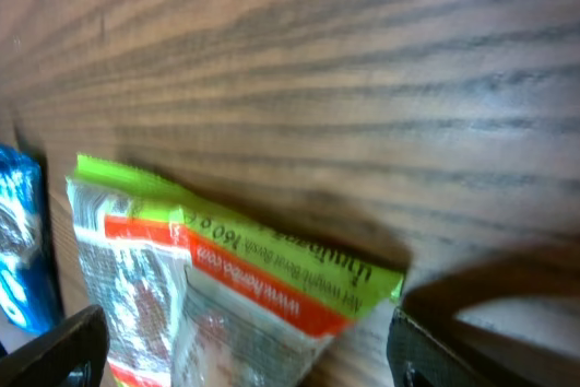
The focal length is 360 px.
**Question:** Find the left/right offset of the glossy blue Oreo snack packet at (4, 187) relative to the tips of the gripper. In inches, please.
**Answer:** 6.4 inches left

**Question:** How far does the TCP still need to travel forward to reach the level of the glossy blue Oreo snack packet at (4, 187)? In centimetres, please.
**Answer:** 14.5 centimetres

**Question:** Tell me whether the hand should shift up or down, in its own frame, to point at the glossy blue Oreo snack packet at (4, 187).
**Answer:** down

